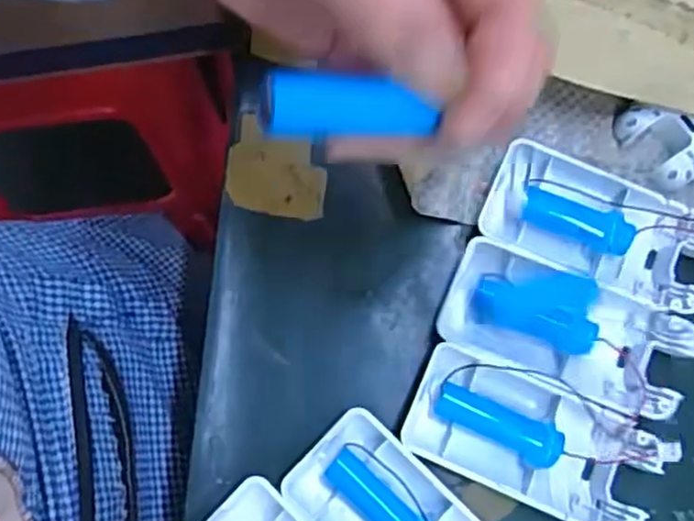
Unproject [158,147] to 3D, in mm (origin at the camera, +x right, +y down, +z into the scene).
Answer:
(-191, -114, 719)

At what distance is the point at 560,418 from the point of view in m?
0.273

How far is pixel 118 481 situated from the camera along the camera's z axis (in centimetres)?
33.3

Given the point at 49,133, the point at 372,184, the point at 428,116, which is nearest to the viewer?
the point at 428,116

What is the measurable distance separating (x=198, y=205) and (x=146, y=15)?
31.0 centimetres

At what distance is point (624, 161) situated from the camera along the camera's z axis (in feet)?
1.015

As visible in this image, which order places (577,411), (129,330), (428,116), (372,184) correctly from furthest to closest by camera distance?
(129,330) → (372,184) → (577,411) → (428,116)

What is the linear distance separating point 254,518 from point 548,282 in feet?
0.481

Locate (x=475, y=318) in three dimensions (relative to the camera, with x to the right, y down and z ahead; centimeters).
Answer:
(5.1, 2.3, 28.3)

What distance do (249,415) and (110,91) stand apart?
0.455m

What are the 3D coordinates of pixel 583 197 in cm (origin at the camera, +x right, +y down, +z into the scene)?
(9.6, -2.5, 29.2)

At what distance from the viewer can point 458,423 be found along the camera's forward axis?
0.900 feet

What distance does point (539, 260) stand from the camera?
0.285 metres

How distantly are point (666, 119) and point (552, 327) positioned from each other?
0.103 meters

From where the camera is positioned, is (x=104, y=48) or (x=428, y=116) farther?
(x=104, y=48)

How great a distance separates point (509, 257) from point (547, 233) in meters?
0.020

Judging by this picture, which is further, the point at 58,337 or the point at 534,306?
the point at 58,337

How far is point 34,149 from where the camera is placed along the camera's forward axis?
2.285ft

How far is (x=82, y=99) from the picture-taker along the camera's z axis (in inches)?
25.22

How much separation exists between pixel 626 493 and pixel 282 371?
0.462 ft

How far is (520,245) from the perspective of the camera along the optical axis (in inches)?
11.35

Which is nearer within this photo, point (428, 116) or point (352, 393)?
point (428, 116)

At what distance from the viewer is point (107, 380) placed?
344mm
